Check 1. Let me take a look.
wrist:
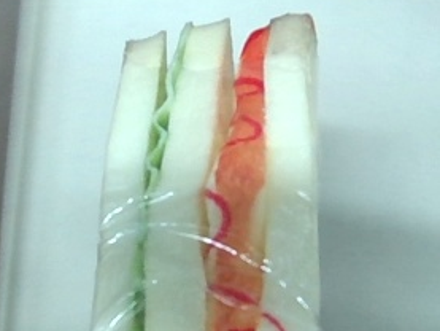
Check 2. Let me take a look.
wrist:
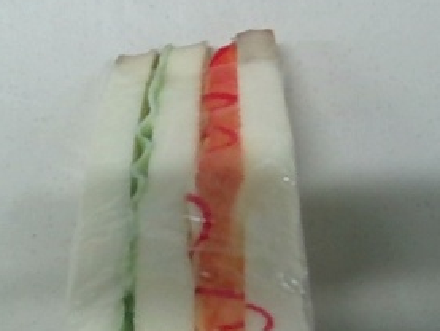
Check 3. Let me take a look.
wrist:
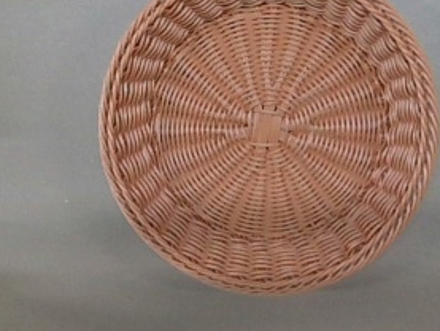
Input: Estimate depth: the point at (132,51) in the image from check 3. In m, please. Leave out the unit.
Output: 0.538
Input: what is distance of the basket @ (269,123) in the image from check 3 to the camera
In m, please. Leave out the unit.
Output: 0.573
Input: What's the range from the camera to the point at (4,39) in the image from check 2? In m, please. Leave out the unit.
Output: 0.183
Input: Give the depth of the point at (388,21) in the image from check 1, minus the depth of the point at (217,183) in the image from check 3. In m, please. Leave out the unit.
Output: -0.282
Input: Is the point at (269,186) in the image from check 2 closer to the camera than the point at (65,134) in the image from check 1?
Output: Yes
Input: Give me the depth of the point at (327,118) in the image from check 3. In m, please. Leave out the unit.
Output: 0.566
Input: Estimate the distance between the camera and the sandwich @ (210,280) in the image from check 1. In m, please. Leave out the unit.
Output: 0.114
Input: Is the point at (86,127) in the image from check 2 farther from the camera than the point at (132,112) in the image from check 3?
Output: No
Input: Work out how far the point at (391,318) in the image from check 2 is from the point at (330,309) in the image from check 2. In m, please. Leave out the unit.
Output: 0.020
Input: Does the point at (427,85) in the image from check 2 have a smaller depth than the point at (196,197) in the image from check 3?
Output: Yes
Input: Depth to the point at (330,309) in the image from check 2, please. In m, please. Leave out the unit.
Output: 0.192
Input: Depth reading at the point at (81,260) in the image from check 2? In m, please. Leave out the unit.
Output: 0.128
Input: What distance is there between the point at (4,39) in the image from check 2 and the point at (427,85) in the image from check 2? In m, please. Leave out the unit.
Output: 0.127
